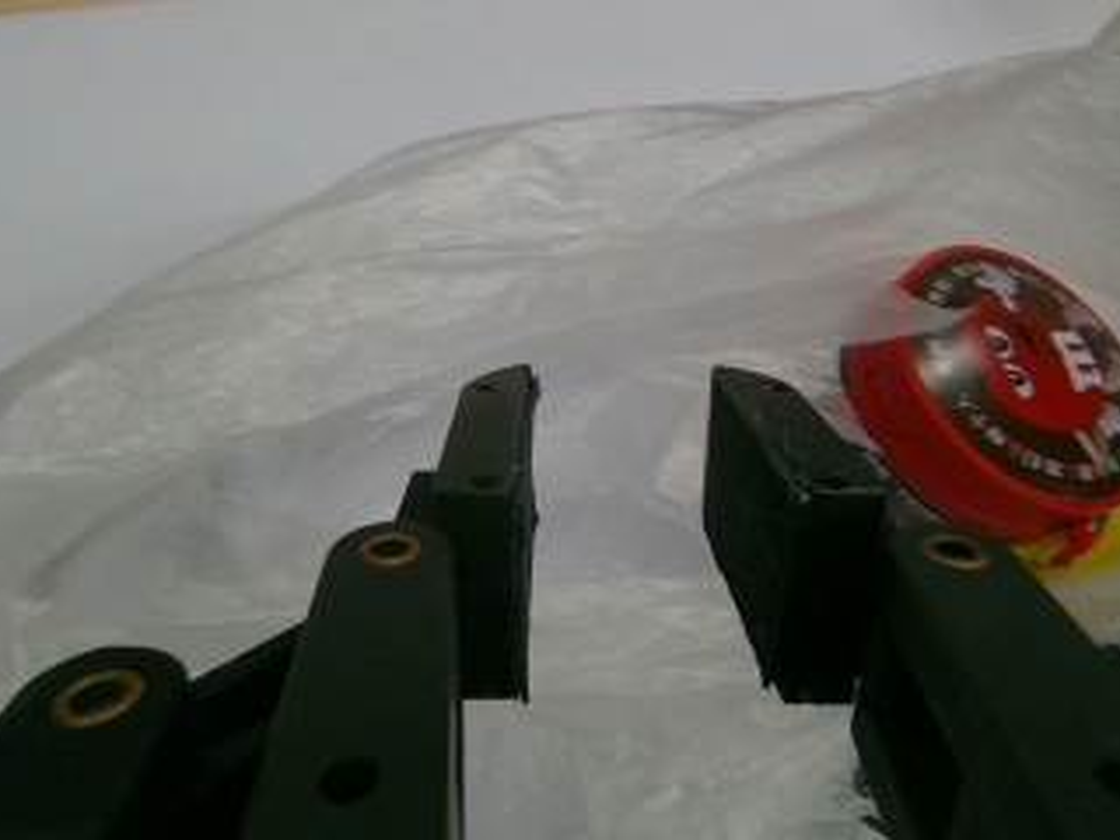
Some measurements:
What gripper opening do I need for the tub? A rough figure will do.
5 cm

